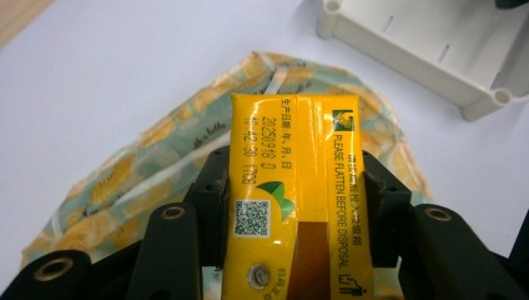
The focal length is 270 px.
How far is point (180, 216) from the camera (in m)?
0.07
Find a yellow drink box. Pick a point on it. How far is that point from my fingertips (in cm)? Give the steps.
Where the fingertips would meet: at (287, 168), depth ~ 11.4 cm
Yellow drink box: at (298, 256), depth ~ 7.5 cm
Forward = object depth - fingertip depth = 7.5 - 11.4 = -3.9 cm
Right of the fingertips ~ 0.0 cm
Down from the fingertips ~ 2.2 cm
Total distance = sqrt(forward**2 + right**2 + down**2) = sqrt((-3.9)**2 + 0.0**2 + 2.2**2) = 4.5 cm
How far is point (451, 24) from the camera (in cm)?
28.4
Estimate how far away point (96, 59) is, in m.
0.27
